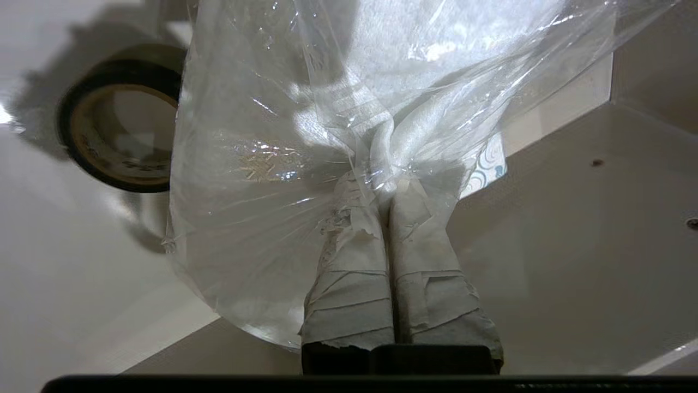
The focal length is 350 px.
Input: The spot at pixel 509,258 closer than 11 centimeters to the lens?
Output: no
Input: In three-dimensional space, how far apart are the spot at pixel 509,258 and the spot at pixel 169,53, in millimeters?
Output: Looks like 214 millimeters.
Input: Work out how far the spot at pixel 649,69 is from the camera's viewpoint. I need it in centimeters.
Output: Close to 21.3 centimeters.
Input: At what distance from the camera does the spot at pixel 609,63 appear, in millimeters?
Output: Its depth is about 230 millimeters.
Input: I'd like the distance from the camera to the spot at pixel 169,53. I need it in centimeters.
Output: Depth: 15.8 centimeters.
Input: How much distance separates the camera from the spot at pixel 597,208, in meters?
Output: About 0.208 meters from the camera.
